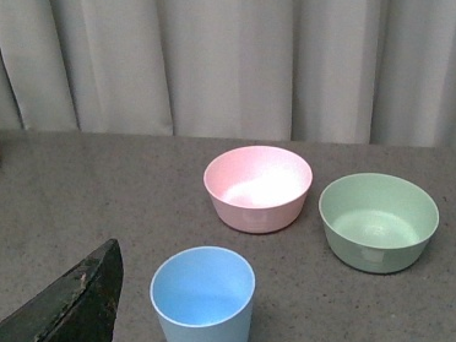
Given the gripper's current pointing direction, how far ahead of the fingertips is the cup at (202, 287) (centimeters)?
=> 21.6
Must the jaws be moved left so they line up with the cup at (202, 287)? Return a boolean.
=> True
In the wrist camera, up or down from the end effector centerline, how far is the cup at (202, 287) (centimeters)?
=> down: 23.9
